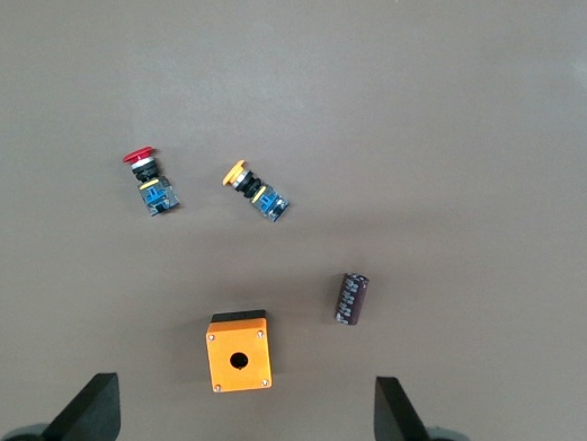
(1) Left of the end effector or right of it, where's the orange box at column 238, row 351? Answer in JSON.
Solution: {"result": "left"}
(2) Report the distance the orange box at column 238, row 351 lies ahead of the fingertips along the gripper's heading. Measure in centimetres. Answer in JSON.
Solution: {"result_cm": 34.1}
